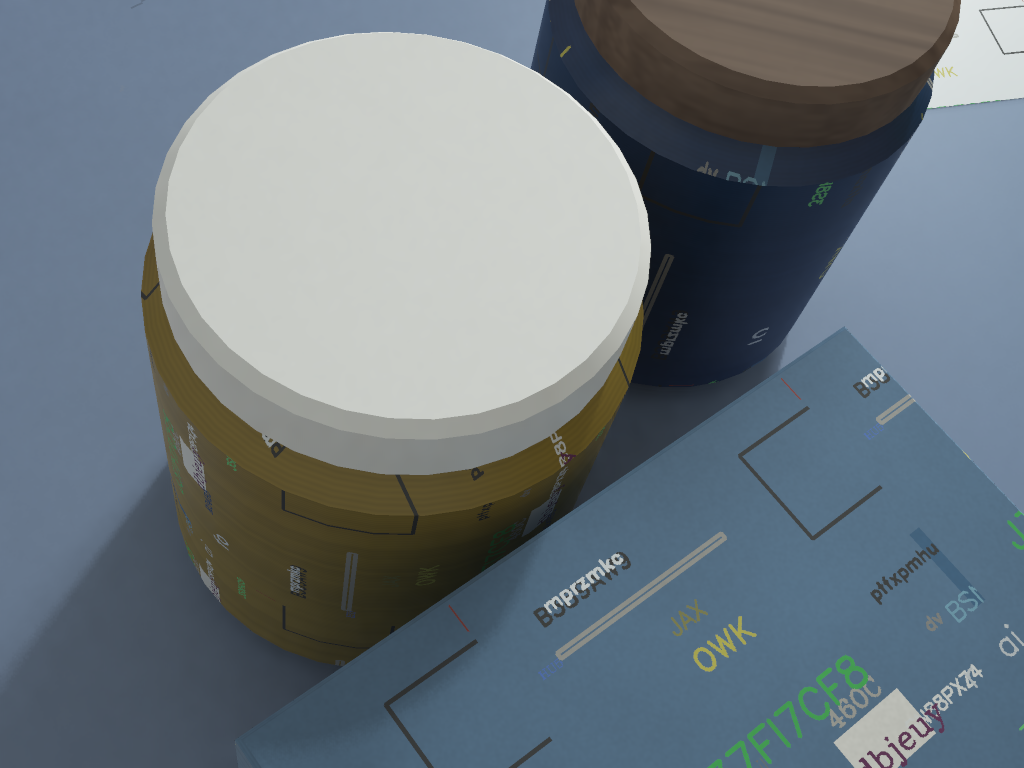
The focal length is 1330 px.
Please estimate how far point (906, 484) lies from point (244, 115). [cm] 12
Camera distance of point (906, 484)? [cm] 21
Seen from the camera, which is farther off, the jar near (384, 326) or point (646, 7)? point (646, 7)
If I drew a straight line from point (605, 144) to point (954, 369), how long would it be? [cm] 15
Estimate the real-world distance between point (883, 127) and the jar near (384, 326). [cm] 11
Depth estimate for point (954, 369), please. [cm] 31
